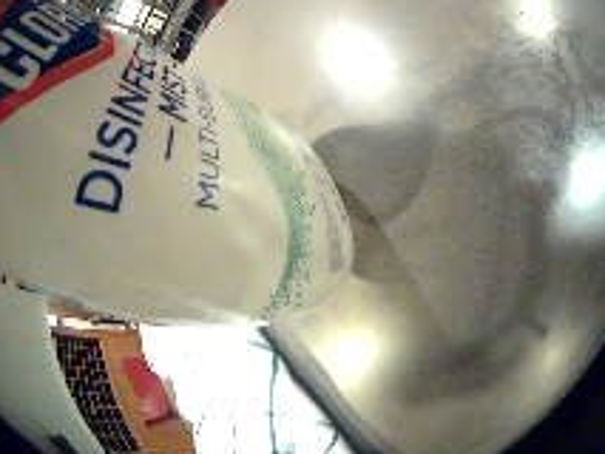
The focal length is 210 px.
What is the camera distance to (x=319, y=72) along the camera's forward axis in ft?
0.462

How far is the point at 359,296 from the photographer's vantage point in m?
0.137

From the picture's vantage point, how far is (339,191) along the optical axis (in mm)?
141

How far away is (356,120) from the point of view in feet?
0.419

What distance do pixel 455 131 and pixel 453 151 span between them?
1.1 cm

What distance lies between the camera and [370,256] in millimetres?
131

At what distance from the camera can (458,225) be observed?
99 millimetres

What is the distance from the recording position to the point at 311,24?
13.9cm

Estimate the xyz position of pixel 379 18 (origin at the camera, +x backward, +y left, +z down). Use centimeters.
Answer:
(-10.2, -6.5, -14.3)

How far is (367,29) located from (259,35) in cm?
16.5

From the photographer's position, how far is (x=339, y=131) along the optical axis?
137 mm

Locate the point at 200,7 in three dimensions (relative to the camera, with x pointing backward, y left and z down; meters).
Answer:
(-2.208, 1.925, -3.943)

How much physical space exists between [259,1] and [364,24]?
225mm

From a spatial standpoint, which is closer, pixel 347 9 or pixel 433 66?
pixel 433 66

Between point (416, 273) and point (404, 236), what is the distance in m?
0.021

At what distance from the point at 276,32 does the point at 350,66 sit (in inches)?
5.02

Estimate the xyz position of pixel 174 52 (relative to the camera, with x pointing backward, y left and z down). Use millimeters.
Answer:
(-2604, 2450, -3084)

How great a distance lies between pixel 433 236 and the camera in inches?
4.25

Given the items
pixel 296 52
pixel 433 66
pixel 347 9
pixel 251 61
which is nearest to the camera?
pixel 433 66

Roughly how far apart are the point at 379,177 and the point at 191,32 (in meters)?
4.768

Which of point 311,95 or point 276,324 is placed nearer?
point 311,95

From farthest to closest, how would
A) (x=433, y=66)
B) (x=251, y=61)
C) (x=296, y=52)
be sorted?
(x=251, y=61)
(x=296, y=52)
(x=433, y=66)

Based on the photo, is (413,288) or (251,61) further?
(251,61)
